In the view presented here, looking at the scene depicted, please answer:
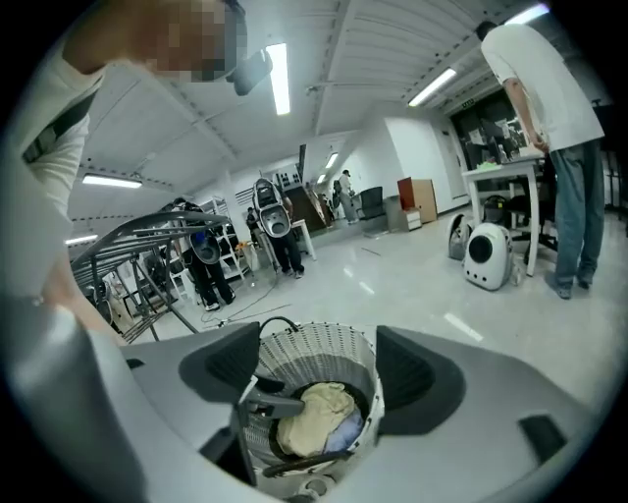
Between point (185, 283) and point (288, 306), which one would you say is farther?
point (185, 283)

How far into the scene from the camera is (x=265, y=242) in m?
2.47

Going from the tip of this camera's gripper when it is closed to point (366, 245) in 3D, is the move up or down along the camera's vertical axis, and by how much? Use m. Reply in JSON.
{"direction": "up", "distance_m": 0.211}

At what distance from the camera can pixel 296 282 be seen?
76.44 inches

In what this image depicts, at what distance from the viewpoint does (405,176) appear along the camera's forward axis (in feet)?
8.44

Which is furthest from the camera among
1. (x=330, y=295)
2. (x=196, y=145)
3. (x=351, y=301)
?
(x=196, y=145)

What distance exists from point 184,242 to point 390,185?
4058 millimetres

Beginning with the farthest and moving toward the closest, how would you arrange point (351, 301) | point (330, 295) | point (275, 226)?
point (275, 226) → point (330, 295) → point (351, 301)

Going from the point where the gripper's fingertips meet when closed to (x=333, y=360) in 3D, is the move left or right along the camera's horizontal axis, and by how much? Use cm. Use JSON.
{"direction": "right", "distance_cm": 6.2}

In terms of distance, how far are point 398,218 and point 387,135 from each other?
1841 millimetres

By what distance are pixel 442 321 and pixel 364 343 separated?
0.67m

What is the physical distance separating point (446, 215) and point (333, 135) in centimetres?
339.8

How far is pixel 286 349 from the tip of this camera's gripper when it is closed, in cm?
42.3

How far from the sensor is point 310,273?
211.6 centimetres

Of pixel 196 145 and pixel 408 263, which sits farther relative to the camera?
pixel 196 145

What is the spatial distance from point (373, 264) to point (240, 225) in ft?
10.12

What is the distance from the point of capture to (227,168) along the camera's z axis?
9.718 ft

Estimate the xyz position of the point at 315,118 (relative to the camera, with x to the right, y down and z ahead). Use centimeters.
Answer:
(-2.9, -287.1, 247.2)

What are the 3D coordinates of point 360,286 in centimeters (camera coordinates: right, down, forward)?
(41.3, 30.7, 134.3)

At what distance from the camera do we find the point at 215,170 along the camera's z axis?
9.567 feet

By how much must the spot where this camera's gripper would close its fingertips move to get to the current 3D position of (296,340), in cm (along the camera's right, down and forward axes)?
(-5.7, 22.5, 32.5)

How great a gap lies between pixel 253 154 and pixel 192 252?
2752mm

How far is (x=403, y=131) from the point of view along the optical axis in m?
2.37

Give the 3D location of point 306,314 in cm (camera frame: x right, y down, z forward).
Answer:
(-8.5, 51.2, 118.1)

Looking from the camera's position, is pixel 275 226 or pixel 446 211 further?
pixel 446 211

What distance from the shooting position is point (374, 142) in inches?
115.20

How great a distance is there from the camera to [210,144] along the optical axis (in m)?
2.19
